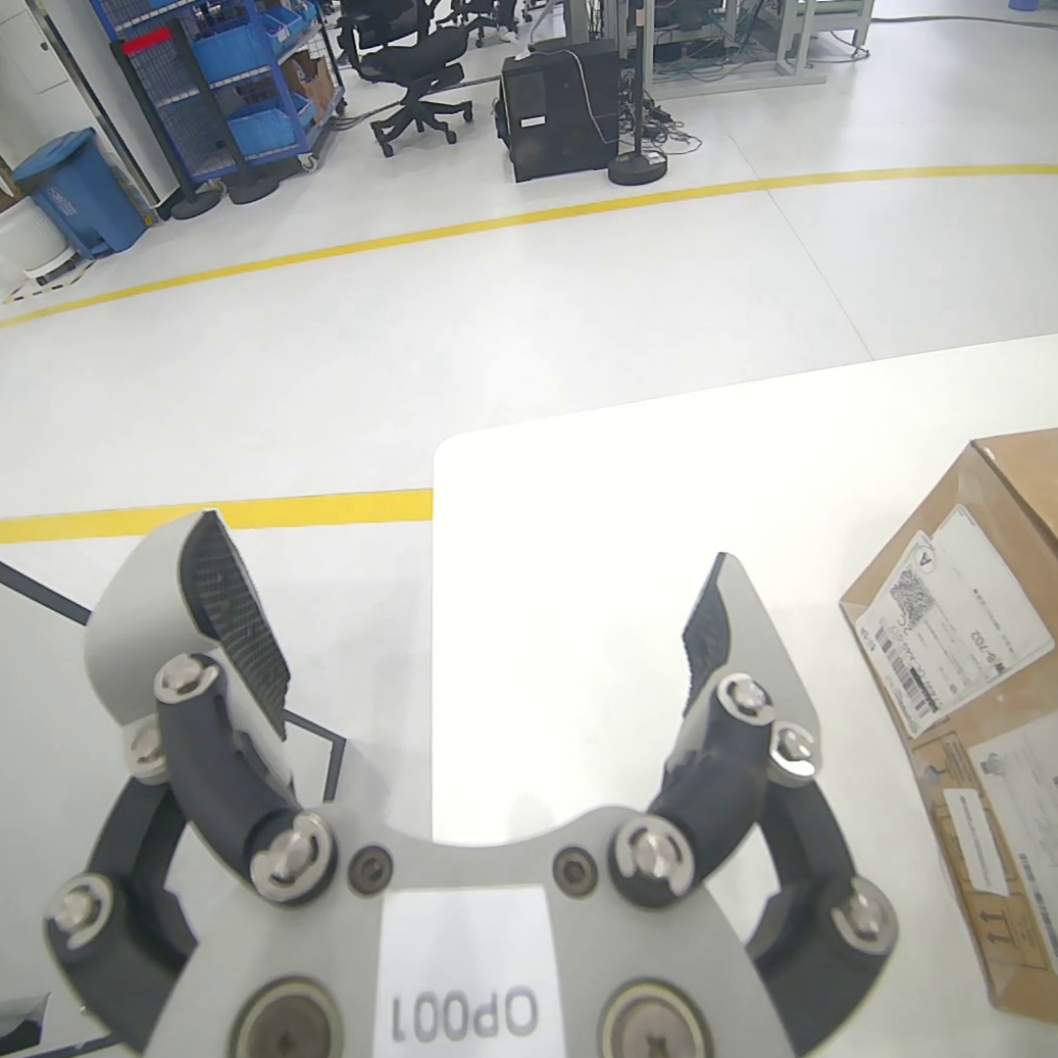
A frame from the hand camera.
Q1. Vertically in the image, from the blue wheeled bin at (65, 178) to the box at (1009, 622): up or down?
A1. down

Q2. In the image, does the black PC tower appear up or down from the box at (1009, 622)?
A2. up

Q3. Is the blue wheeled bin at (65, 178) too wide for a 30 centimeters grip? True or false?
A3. true

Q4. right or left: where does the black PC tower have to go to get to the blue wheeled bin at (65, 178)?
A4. left

